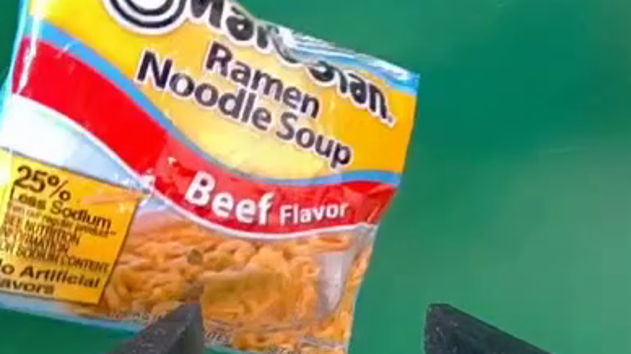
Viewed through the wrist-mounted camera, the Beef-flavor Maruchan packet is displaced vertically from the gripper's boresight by 20 millimeters up.
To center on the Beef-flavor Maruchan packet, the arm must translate left.
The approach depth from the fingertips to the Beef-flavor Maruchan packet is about 44 millimeters.
